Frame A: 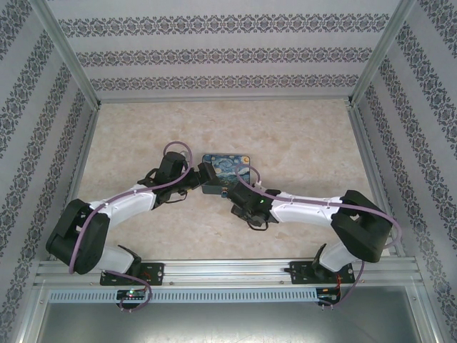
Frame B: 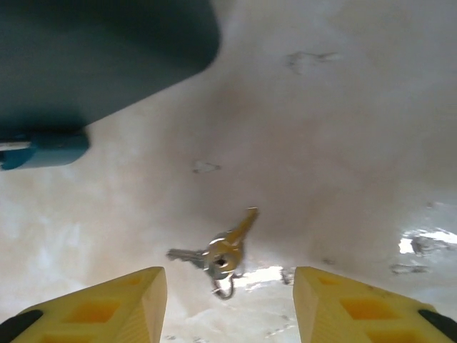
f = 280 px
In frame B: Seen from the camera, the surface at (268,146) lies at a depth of 10 cm.
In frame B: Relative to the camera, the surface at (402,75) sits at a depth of 8 cm.
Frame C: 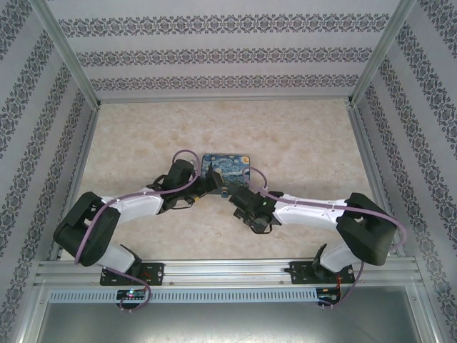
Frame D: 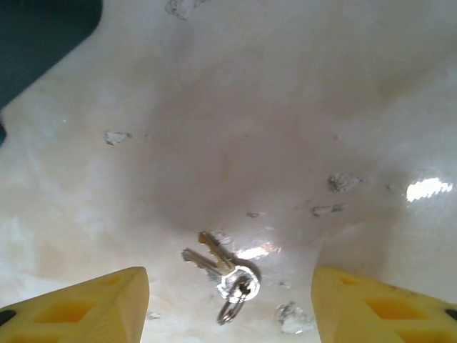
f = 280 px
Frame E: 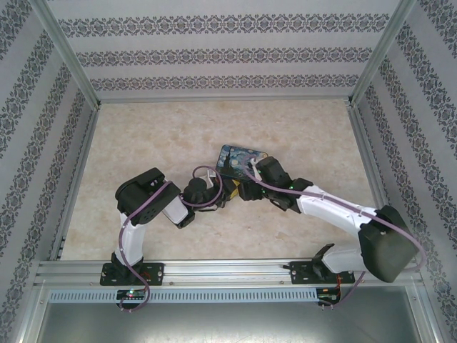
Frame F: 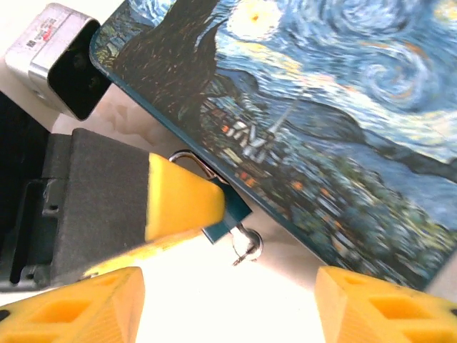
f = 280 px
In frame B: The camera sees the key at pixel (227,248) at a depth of 11 cm.
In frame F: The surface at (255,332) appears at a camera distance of 16 cm.
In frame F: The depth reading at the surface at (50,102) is 14 cm.
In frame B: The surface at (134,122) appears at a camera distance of 12 cm.
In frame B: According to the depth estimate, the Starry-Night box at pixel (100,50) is 6 cm from the camera.
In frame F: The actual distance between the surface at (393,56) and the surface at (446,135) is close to 4 cm.
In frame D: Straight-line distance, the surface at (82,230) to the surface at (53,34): 8 cm.
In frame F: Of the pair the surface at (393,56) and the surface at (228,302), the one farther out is the surface at (228,302).
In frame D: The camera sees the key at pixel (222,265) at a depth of 11 cm.
